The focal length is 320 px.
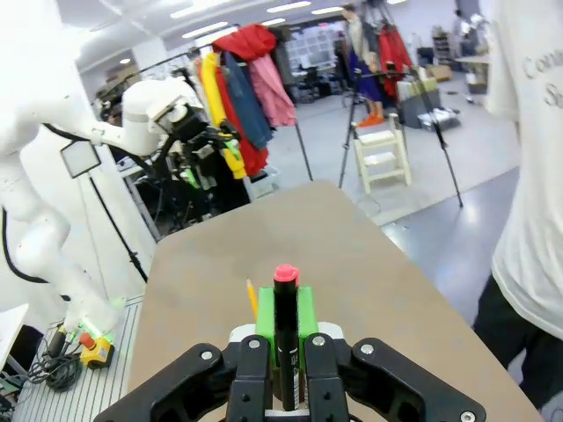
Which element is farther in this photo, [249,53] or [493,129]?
[493,129]

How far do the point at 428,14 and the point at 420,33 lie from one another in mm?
516

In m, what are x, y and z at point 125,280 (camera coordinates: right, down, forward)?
(-1.045, 0.413, 1.947)

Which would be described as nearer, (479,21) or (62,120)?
(62,120)

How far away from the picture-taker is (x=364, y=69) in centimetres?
402.8

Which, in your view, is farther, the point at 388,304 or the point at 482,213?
the point at 482,213

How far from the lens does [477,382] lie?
13.22 inches

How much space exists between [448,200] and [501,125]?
2.024 metres

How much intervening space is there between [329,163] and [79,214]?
2641 millimetres

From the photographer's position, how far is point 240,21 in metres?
5.121

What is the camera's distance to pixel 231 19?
508.2 cm

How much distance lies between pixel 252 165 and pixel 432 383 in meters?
1.928

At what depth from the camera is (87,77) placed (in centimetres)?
471.9

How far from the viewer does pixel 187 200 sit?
3304 millimetres

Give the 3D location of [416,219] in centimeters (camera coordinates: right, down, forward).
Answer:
(102.5, 0.0, 227.0)

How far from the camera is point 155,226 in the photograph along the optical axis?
3269mm

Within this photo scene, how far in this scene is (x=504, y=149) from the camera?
2.725 m

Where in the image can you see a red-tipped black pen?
(286, 338)
